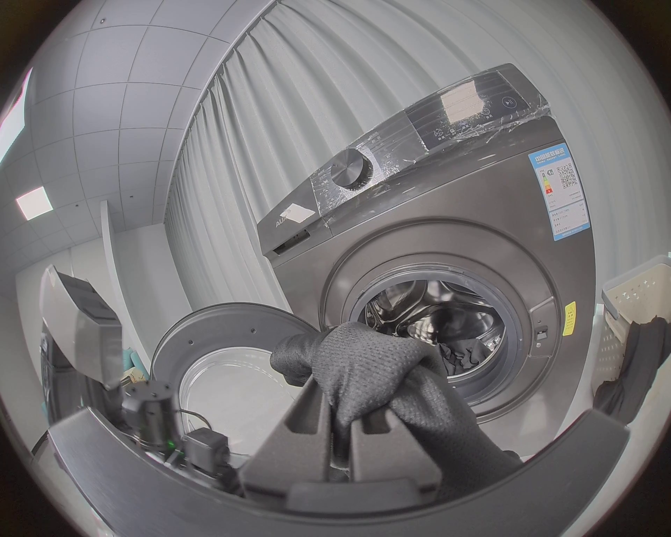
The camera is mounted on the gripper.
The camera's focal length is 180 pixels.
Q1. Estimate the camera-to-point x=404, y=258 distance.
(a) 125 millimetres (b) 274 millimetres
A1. b

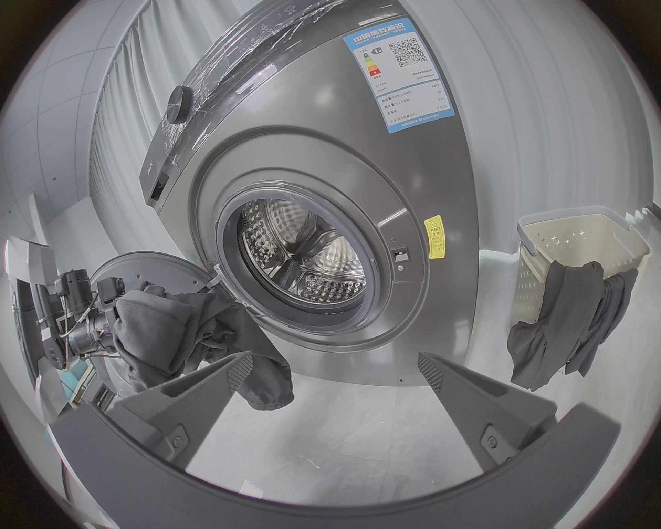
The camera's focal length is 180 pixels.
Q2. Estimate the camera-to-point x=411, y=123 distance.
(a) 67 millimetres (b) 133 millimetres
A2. b

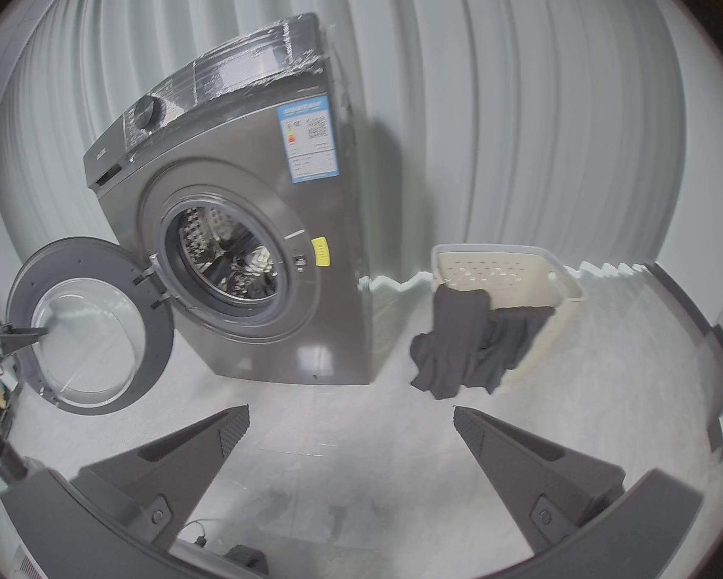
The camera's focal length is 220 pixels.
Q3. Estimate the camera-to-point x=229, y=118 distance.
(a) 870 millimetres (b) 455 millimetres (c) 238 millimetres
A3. c

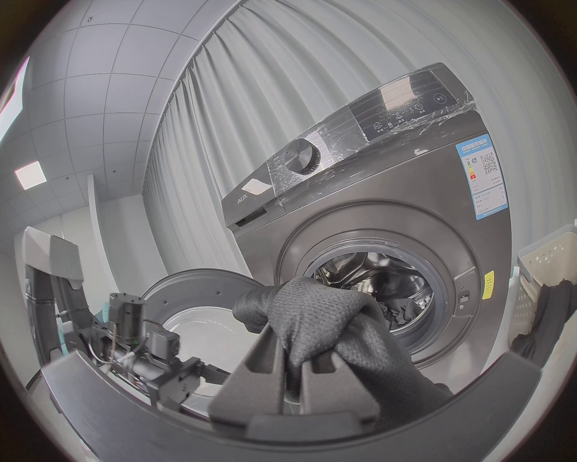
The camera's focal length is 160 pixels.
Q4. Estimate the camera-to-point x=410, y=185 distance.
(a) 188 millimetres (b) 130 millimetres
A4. a

